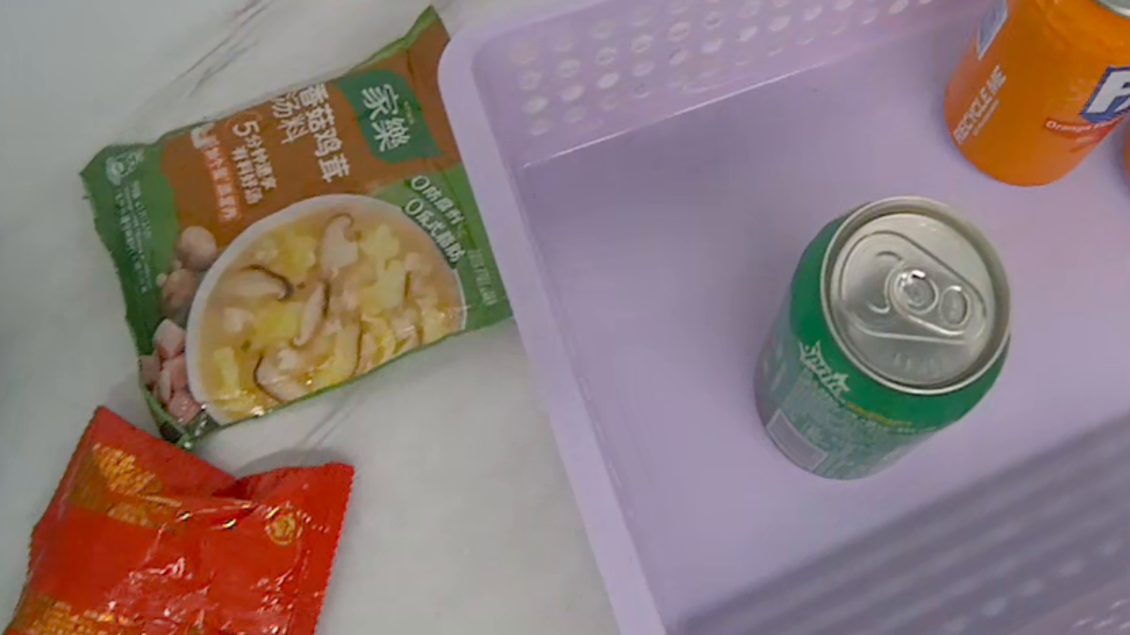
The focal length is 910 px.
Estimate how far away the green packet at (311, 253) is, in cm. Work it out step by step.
Real span ≈ 11.0 cm
Edges: (253, 107), (360, 373)
Span in pixels = √((360 - 253)² + (373 - 107)²) = 287 px
Distance from the camera = focal length · real span / span in pixels = 910 · 11.0 / 287 = 34.9 cm
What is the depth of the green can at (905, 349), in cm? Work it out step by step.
Real span ≈ 5.8 cm
Edges: (786, 301), (991, 385)
Span in pixels = √((991 - 786)² + (385 - 301)²) = 222 px
Distance from the camera = focal length · real span / span in pixels = 910 · 5.8 / 222 = 23.8 cm
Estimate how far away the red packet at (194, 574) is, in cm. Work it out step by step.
Real span ≈ 9.5 cm
Edges: (32, 537), (321, 604)
Span in pixels = √((321 - 32)² + (604 - 537)²) = 297 px
Distance from the camera = focal length · real span / span in pixels = 910 · 9.5 / 297 = 29.1 cm
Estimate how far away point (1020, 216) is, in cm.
38.0
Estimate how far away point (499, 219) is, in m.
0.279
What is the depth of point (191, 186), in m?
0.347
